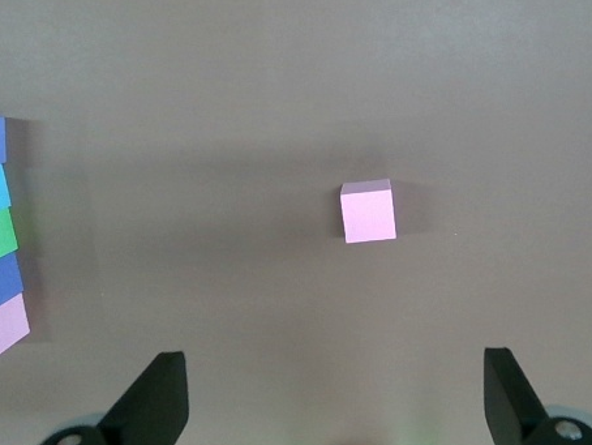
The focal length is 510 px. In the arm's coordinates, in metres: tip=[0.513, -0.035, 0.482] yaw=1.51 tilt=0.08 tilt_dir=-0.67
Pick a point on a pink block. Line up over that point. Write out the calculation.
Pink block: at (368, 199)
Going straight down, the gripper lands at: (373, 153)
Gap right in the picture ≈ -0.005 m
Gap up in the picture ≈ -0.046 m
Picture right, in the arm's axes = (cos(yaw), sin(yaw)) = (cos(1.51), sin(1.51)) = (0.061, 0.998)
Picture up, in the arm's axes = (-sin(yaw), cos(yaw)) = (-0.998, 0.061)
Move = gap right × picture right + gap up × picture up = -0.005 × (0.061, 0.998) + (-0.046) × (-0.998, 0.061) = (0.046, -0.008) m
Target = tip + move = (0.513, -0.035) + (0.046, -0.008) = (0.559, -0.043) m
Length of the move = √(0.046² + (-0.008)²) = 0.047 m
Lined up before the move (within 0.02 m)? 0.047 ≥ 0.02, so no
